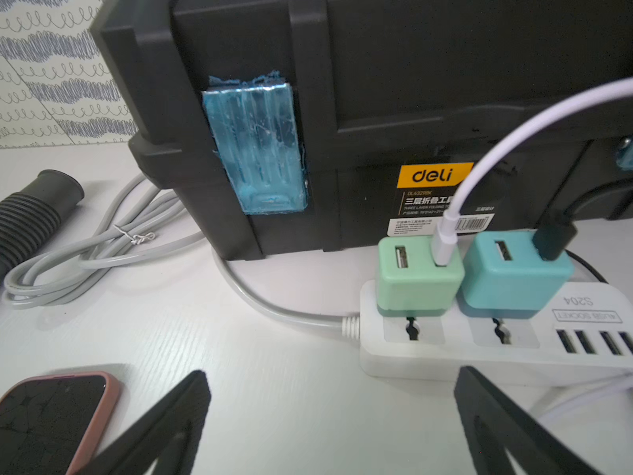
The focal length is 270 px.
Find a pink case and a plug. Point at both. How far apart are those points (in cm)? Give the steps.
Pink case: pixel (89, 442), depth ≈ 15.8 cm
Plug: pixel (511, 279), depth ≈ 12.8 cm
Gap across the image ≈ 25.0 cm
Depth gap = 15.8 − 12.8 = 3.0 cm
Distance = √(gap across the image² + depth gap²) = √(25.0² + 3.0²) = 25.2 cm
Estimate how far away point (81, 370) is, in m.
0.193
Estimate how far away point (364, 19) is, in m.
0.122
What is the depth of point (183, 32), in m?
0.124
